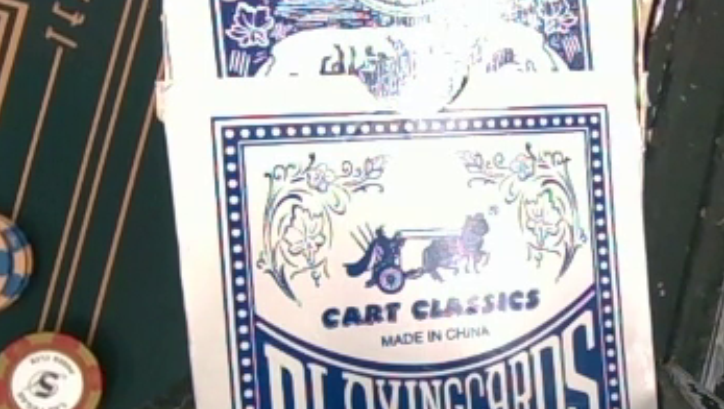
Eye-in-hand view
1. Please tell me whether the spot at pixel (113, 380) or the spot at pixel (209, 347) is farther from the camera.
The spot at pixel (113, 380).
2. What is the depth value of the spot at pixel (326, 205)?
Depth: 0.118 meters.
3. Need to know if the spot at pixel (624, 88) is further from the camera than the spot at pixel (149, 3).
no
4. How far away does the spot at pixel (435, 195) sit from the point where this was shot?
It's about 0.120 meters away.
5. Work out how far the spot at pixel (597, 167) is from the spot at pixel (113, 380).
~0.296 meters
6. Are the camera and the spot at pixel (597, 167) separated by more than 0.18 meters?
no
